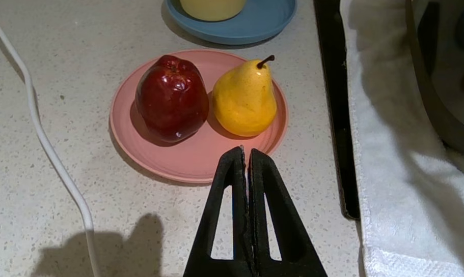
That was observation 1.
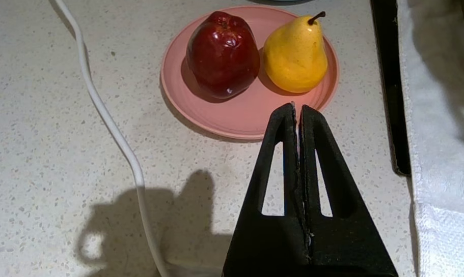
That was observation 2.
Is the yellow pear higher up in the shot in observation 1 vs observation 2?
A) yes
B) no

B) no

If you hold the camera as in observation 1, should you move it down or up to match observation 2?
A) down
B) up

A) down

